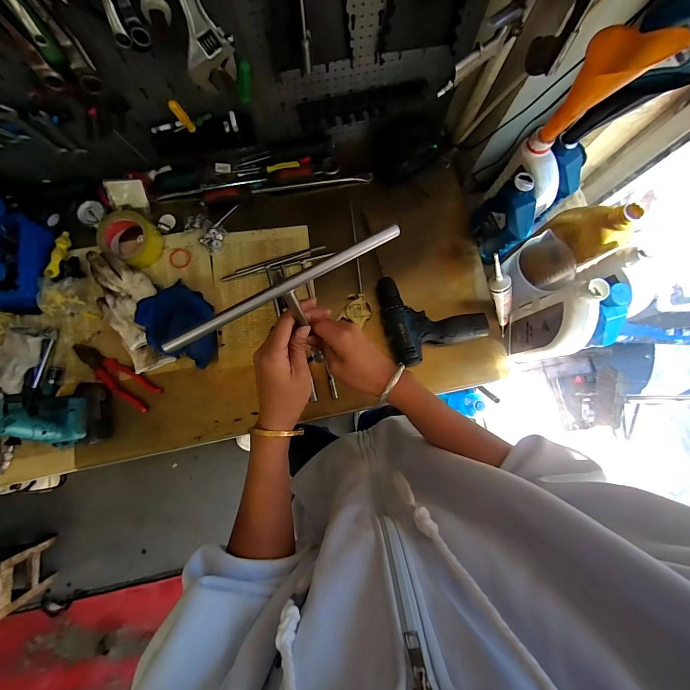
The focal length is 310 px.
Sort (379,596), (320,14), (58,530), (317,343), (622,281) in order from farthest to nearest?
1. (58,530)
2. (622,281)
3. (320,14)
4. (317,343)
5. (379,596)

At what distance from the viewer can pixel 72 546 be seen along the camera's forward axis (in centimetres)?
128.8

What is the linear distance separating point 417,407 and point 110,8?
0.606m

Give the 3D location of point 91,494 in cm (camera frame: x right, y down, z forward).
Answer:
(-106.4, 62.8, 130.7)

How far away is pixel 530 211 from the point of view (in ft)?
1.887

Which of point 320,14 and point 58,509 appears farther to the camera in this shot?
point 58,509

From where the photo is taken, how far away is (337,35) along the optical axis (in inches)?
19.90

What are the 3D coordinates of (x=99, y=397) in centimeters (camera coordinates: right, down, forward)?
(-46.5, 9.9, 59.0)

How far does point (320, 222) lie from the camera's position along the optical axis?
27.16 inches

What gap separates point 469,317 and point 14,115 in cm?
84.0

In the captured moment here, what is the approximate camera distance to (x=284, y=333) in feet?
1.011

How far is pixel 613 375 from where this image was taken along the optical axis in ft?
4.734

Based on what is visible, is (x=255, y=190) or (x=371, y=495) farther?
(x=255, y=190)

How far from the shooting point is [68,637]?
4.069 feet

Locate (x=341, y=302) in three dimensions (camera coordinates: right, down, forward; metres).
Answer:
(-0.008, -0.089, 0.650)

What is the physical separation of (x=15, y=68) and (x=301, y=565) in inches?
31.04

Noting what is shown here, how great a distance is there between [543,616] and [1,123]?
3.024 ft

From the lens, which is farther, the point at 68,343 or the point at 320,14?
the point at 68,343

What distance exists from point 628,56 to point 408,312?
1.452ft

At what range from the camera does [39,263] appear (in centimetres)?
61.7

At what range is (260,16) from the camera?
464 millimetres

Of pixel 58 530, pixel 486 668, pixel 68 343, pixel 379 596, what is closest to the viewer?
pixel 486 668

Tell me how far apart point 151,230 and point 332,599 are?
70.5cm
